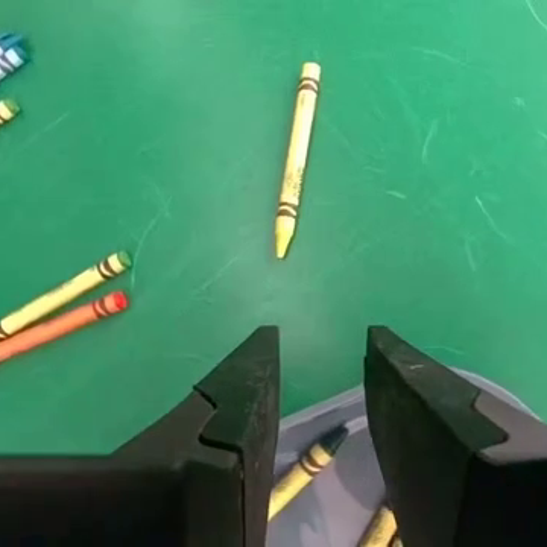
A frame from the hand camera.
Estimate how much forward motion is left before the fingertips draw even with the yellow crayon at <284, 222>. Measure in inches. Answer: 4.6 inches from the fingertips.
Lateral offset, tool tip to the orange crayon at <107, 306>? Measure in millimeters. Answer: Roughly 91 millimeters left for the orange crayon at <107, 306>.
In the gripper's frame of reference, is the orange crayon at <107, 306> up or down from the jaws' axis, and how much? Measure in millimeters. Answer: The TCP, moving up or down in the gripper's own frame to center on the orange crayon at <107, 306>, needs to go 39 millimeters down.
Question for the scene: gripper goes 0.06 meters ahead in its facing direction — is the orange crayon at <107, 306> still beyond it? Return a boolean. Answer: True
